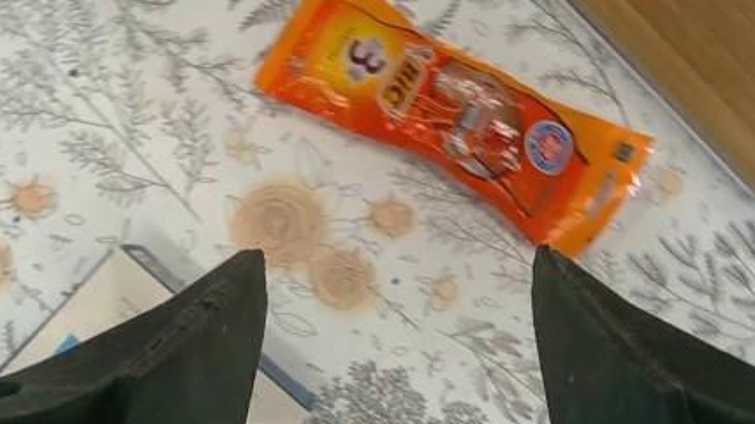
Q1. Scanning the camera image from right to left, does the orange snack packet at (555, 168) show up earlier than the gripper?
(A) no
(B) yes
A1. B

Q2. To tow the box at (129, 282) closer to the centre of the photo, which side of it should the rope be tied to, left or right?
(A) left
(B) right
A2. B

